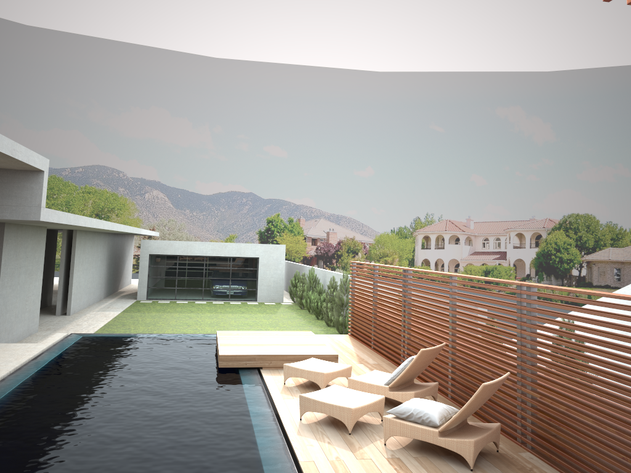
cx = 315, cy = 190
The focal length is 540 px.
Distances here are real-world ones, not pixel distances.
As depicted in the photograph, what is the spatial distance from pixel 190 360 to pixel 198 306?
14.4 metres

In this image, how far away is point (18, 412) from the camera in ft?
20.9

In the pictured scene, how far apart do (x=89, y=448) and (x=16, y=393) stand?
247cm

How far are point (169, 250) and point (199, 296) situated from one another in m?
2.58

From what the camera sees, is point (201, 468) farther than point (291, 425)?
No

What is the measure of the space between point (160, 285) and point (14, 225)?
13.0 m

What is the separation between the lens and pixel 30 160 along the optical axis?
30.4 feet

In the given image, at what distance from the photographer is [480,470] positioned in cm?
515

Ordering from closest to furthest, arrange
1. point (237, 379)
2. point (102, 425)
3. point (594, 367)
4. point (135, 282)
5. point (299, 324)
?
point (594, 367) < point (102, 425) < point (237, 379) < point (299, 324) < point (135, 282)

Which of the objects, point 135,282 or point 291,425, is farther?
point 135,282

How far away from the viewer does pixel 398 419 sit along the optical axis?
5.73 m

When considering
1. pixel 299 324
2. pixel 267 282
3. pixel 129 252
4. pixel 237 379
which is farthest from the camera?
pixel 129 252

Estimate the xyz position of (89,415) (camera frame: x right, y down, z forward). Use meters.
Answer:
(-2.66, 2.64, 6.39)

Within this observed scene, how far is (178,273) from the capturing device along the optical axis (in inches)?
1011

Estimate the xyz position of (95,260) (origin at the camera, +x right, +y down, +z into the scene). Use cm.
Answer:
(-920, 291, 2279)

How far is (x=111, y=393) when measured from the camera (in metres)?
7.35

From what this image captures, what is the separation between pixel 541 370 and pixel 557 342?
421mm

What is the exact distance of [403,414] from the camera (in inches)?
224

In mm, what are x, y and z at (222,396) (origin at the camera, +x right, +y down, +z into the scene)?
(-1257, 2788, 7384)

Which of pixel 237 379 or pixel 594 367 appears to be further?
pixel 237 379

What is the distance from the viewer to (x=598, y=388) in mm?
4857

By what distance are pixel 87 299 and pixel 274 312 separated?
7.43 metres

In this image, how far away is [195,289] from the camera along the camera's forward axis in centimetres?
2575
